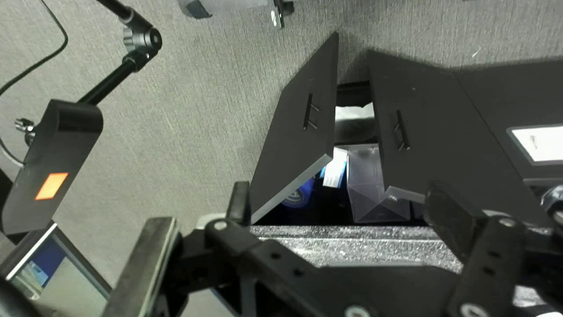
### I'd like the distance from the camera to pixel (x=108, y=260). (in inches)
The camera is 98.1 in from pixel (x=108, y=260).

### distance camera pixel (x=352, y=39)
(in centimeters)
Estimated at 122.5 cm.

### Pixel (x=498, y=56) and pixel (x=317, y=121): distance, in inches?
Best guess: 35.6 in.

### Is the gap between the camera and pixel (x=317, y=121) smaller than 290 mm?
No

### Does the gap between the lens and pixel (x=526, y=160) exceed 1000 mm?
No

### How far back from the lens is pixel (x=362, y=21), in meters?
1.184 m.

